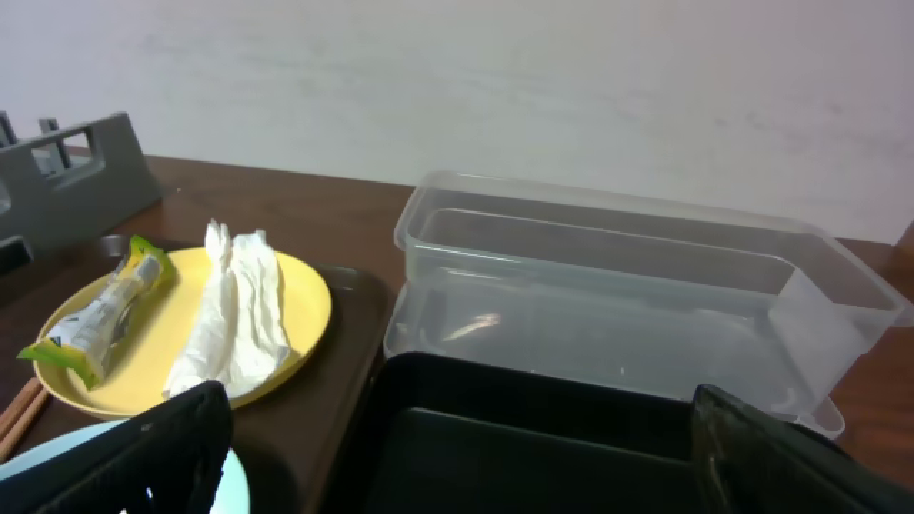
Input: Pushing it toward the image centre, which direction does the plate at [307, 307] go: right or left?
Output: Right.
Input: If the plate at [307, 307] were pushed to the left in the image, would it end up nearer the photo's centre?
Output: No.
